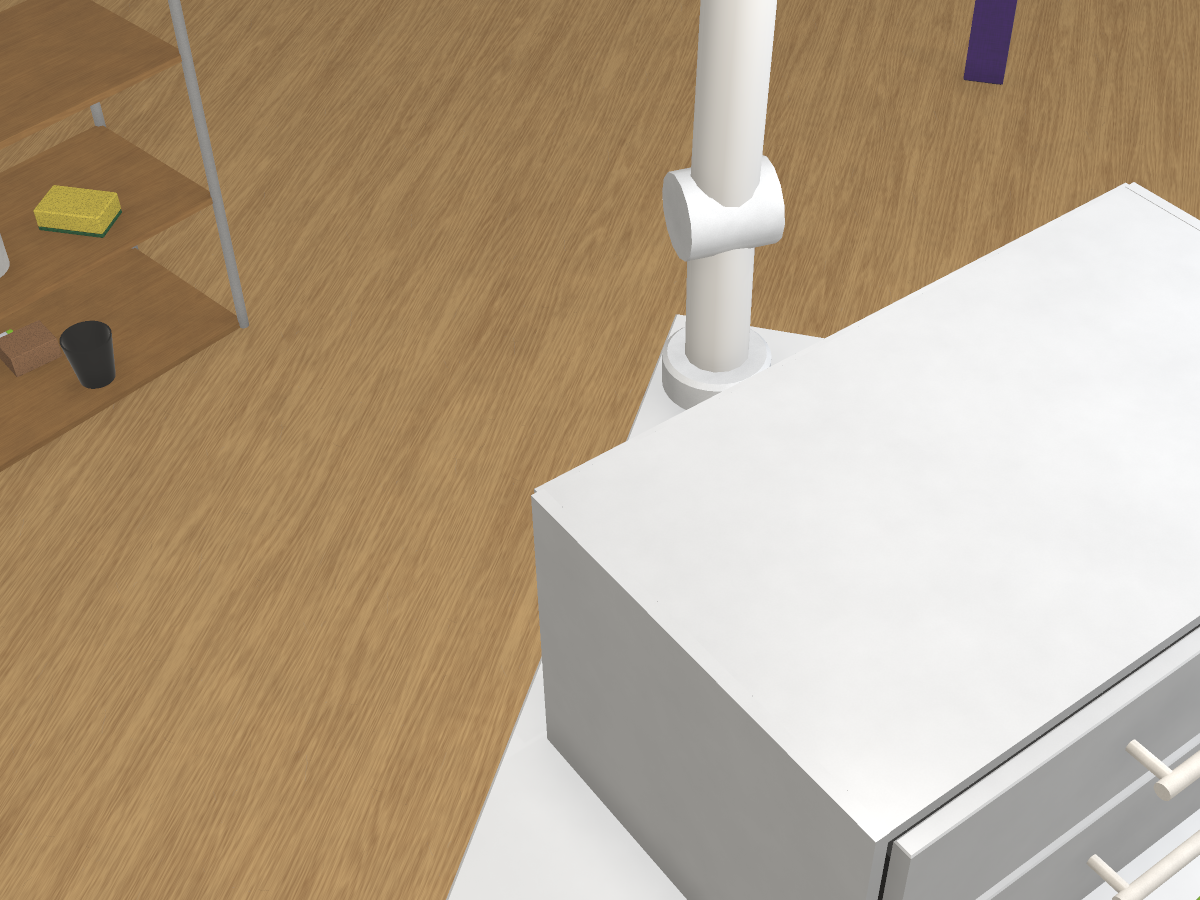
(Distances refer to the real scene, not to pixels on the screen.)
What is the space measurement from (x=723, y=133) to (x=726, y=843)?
50.1 cm

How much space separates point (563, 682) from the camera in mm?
1034

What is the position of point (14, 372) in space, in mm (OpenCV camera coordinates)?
(-901, -119, 2538)

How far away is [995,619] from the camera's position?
87.3 centimetres

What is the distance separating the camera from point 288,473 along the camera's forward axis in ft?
7.849

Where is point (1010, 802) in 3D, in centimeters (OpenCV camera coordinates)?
(20.5, 17.6, 82.3)

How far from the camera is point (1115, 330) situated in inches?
41.07

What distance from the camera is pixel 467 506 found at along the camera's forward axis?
233.7 centimetres

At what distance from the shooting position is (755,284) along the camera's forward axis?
2692mm

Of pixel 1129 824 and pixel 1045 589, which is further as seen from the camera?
pixel 1129 824

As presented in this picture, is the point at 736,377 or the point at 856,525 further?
the point at 736,377

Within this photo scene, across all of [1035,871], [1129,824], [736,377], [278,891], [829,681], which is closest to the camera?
[829,681]

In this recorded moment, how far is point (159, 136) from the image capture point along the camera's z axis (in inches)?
119.75

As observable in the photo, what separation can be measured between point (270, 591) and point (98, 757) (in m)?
0.321

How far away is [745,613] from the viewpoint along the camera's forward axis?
87.9 centimetres

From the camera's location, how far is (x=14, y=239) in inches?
94.30

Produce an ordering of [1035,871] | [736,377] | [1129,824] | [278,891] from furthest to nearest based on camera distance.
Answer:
[278,891]
[736,377]
[1129,824]
[1035,871]

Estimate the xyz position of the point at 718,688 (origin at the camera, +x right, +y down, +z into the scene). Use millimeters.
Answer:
(61, 123, 847)

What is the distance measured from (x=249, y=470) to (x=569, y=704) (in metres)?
1.448

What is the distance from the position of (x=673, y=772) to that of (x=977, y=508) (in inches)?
9.04

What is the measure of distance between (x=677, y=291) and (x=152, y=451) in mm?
865

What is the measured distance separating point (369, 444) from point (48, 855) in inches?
29.90
